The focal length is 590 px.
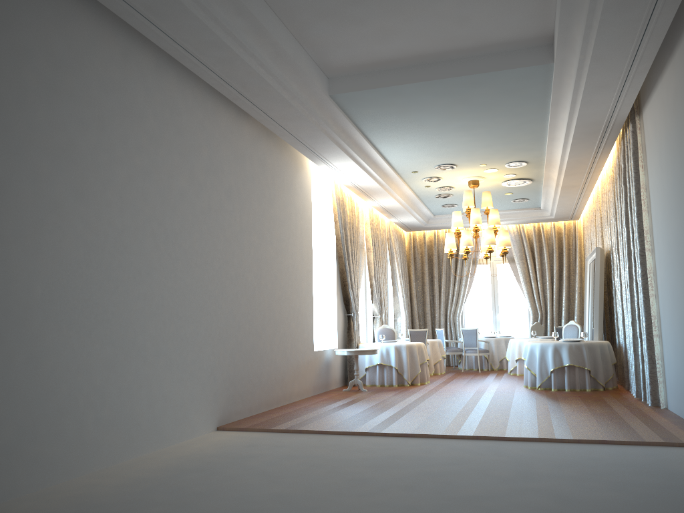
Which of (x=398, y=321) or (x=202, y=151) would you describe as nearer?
(x=202, y=151)

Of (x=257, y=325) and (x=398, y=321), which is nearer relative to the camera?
(x=257, y=325)

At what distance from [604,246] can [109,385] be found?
402 inches

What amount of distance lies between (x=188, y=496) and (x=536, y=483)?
102 inches

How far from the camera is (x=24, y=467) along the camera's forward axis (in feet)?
14.6

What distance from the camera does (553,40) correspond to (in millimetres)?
7153

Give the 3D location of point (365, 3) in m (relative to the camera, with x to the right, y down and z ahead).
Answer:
(0.24, -2.67, 6.25)

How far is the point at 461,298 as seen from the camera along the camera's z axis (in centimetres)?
1731

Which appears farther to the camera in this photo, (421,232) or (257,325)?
(421,232)

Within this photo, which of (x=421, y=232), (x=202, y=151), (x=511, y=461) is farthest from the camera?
(x=421, y=232)

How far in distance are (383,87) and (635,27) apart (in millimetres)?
3079

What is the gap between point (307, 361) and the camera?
10191 millimetres

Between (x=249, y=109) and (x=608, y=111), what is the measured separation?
4930 millimetres

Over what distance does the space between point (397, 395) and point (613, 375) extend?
13.0ft

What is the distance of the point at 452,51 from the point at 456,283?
10.8m

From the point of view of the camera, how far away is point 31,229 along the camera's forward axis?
463 centimetres

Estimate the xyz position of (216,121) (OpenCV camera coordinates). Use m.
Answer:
(-1.60, -1.72, 7.59)

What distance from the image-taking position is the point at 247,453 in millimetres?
5771

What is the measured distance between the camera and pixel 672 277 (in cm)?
723

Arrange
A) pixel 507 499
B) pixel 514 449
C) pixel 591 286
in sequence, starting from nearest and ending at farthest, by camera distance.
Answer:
1. pixel 507 499
2. pixel 514 449
3. pixel 591 286

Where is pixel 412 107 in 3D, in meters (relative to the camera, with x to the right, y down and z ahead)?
(1.02, -2.16, 8.61)

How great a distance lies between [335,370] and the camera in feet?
38.1

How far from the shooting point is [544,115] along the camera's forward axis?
905 cm
